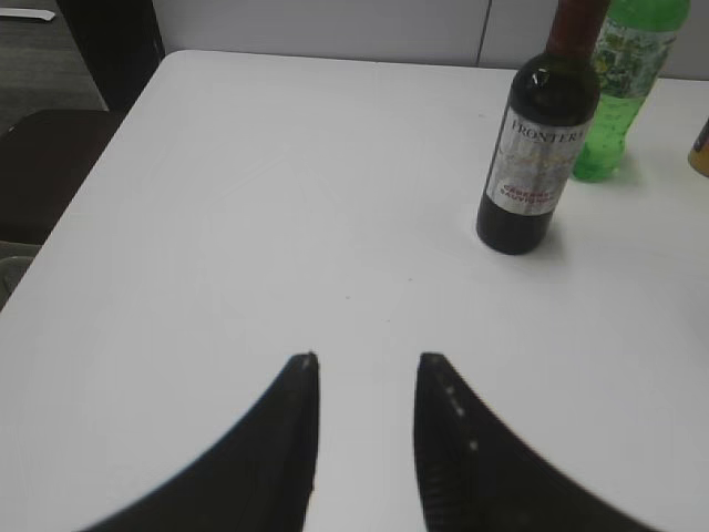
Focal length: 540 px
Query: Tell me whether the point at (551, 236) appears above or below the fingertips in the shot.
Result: above
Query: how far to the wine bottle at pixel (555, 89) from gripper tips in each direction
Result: right 12.2 centimetres / up 4.6 centimetres / forward 26.3 centimetres
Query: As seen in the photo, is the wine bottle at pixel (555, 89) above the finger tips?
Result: yes
